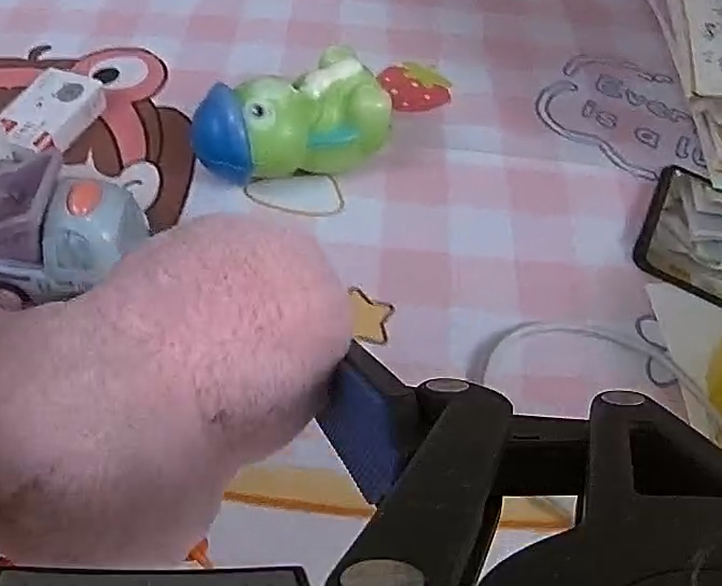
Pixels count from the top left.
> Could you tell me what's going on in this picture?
A black gripper is next to a fluffy pink plush item on a pink-and-white checked cloth, with a green toy in a blue cap, a toy vehicle and a phone-like device around it.
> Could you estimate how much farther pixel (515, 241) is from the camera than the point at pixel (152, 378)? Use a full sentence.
In this image, pixel (515, 241) is behind the point at pixel (152, 378) by roughly 8.1 inches.
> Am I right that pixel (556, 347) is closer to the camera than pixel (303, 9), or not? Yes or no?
yes
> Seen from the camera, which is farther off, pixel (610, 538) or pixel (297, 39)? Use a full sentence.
Looking at pixel (610, 538) and pixel (297, 39), the one further back is pixel (297, 39).
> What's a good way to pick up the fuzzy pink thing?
Squeeze gently, since it's soft
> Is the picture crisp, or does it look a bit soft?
A bit soft and grainy
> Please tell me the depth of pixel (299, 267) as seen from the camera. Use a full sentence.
Seen from the camera, pixel (299, 267) lies at a depth of 4.8 inches.
